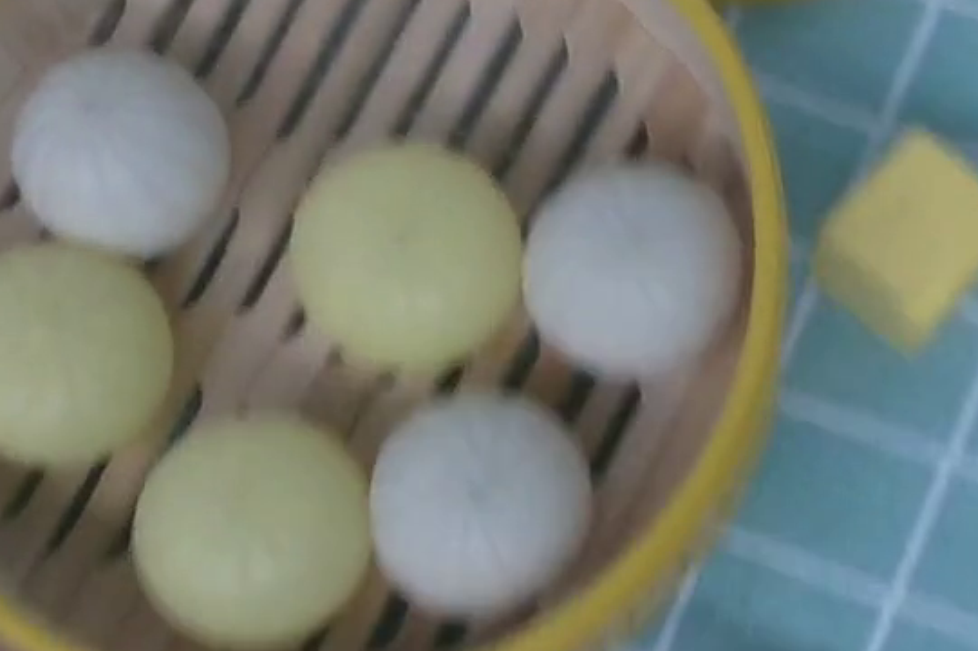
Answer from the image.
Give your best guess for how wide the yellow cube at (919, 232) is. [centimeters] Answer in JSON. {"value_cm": 4.4}
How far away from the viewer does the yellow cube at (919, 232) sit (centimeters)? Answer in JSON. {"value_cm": 39.2}
